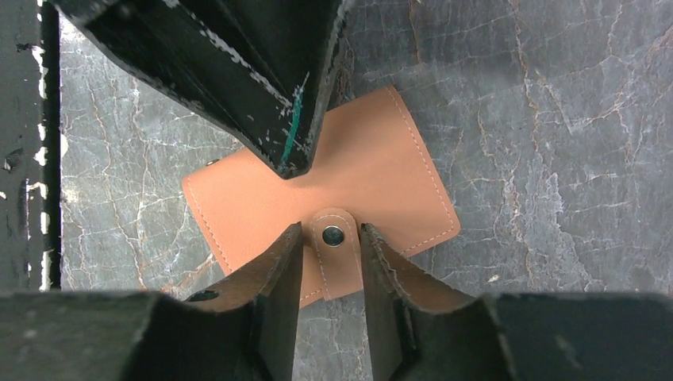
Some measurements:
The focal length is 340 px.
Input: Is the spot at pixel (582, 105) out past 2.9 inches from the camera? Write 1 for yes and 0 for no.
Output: 1
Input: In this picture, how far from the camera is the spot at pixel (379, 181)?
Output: 15.0 centimeters.
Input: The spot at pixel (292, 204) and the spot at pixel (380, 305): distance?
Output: 8.0 centimeters.
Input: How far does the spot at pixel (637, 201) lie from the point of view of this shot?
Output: 17.0 centimeters.
